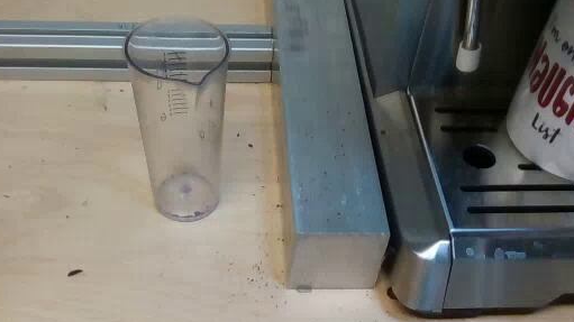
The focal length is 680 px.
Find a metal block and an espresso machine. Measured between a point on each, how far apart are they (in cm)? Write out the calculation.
Metal block: at (328, 150), depth ≈ 38.3 cm
Espresso machine: at (435, 127), depth ≈ 39.4 cm
Difference across the image ≈ 6.4 cm
Depth difference = 39.4 − 38.3 = 1.1 cm
Distance = √(difference across the image² + depth difference²) = √(6.4² + 1.1²) = 6.5 cm
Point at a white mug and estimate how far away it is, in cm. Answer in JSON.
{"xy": [570, 86], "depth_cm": 33.8}
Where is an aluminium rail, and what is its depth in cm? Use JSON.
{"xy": [64, 48], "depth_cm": 46.6}
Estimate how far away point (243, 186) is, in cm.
42.8
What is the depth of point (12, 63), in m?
0.47
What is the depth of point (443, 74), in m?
0.41
